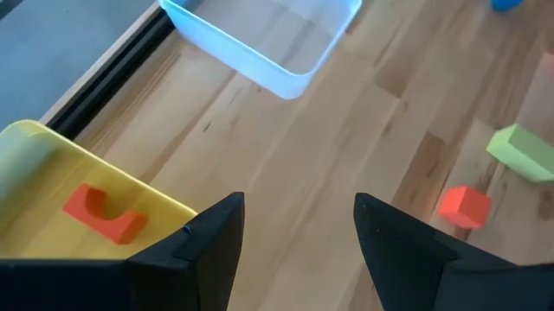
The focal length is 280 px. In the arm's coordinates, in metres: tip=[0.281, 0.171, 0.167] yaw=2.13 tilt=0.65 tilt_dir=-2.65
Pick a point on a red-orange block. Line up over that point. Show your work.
Red-orange block: at (466, 204)
Where the gripper would land: (280, 231)
Gap right in the image ~ 0.182 m
Gap up in the image ~ 0.024 m
Image right, in the arm's axes = (cos(yaw), sin(yaw)) = (cos(2.13), sin(2.13)) = (-0.531, 0.848)
Image up, in the arm's axes = (-sin(yaw), cos(yaw)) = (-0.848, -0.531)
Move = gap right * image right + gap up * image up = 0.182 * (-0.531, 0.848) + 0.024 * (-0.848, -0.531) = (-0.117, 0.142) m
Target = tip + move = (0.281, 0.171) + (-0.117, 0.142) = (0.164, 0.313) m
Distance to move = sqrt((-0.117)**2 + 0.142**2) = 0.184 m
Already lined up (within 0.02 m)? 0.184 >= 0.02, so no
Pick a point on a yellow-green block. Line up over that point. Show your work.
Yellow-green block: at (516, 147)
Where the gripper would land: (280, 231)
Gap right in the image ~ 0.251 m
Gap up in the image ~ 0.085 m
Image right, in the arm's axes = (cos(yaw), sin(yaw)) = (cos(2.13), sin(2.13)) = (-0.531, 0.848)
Image up, in the arm's axes = (-sin(yaw), cos(yaw)) = (-0.848, -0.531)
Move = gap right * image right + gap up * image up = 0.251 * (-0.531, 0.848) + 0.085 * (-0.848, -0.531) = (-0.205, 0.168) m
Target = tip + move = (0.281, 0.171) + (-0.205, 0.168) = (0.076, 0.339) m
Distance to move = sqrt((-0.205)**2 + 0.168**2) = 0.265 m
Already lined up (within 0.02 m)? 0.265 >= 0.02, so no
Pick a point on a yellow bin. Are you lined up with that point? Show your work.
Yellow bin: at (47, 165)
Where the gripper would land: (280, 231)
Gap right in the image ~ -0.234 m
Gap up in the image ~ 0.062 m
Image right, in the arm's axes = (cos(yaw), sin(yaw)) = (cos(2.13), sin(2.13)) = (-0.531, 0.848)
Image up, in the arm's axes = (-sin(yaw), cos(yaw)) = (-0.848, -0.531)
Move = gap right * image right + gap up * image up = -0.234 * (-0.531, 0.848) + 0.062 * (-0.848, -0.531) = (0.072, -0.231) m
Target = tip + move = (0.281, 0.171) + (0.072, -0.231) = (0.353, -0.060) m
Distance to move = sqrt(0.072**2 + (-0.231)**2) = 0.242 m
Lined up (within 0.02 m)? 0.242 >= 0.02, so no
